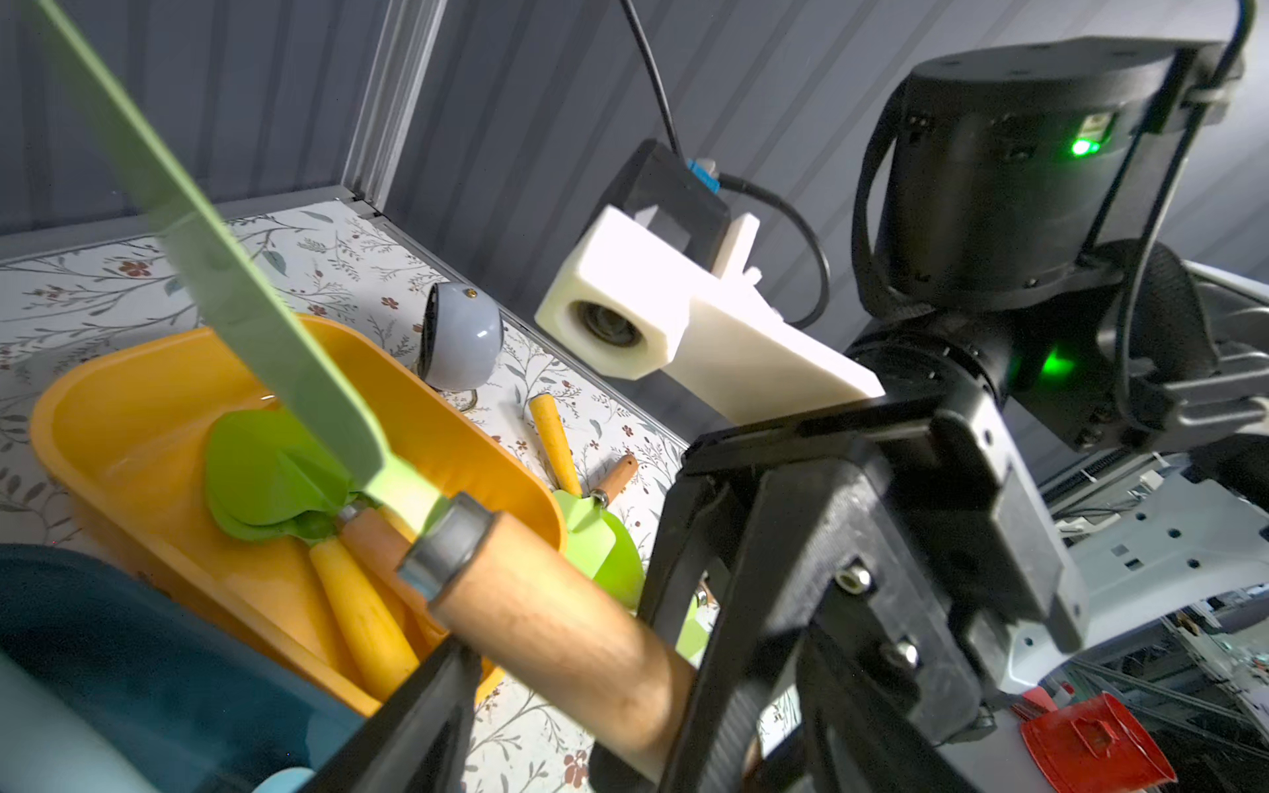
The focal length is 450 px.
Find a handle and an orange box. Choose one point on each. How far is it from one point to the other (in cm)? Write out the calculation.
Handle: at (544, 408), depth ≈ 42.4 cm
Orange box: at (121, 422), depth ≈ 23.2 cm
Gap in the image plane ≈ 18.3 cm
Depth gap = 42.4 - 23.2 = 19.2 cm
Distance = √(gap in the image plane² + depth gap²) = √(18.3² + 19.2²) = 26.5 cm
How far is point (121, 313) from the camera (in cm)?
29.7
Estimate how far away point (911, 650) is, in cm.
9.8
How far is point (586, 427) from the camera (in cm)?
51.1
